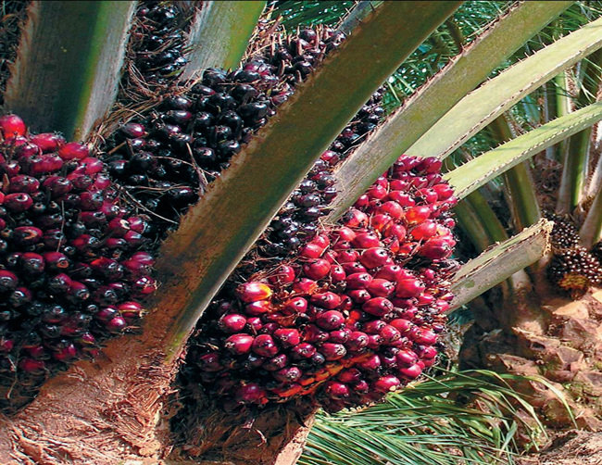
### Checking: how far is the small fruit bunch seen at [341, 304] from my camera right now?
approx. 131.1 centimeters

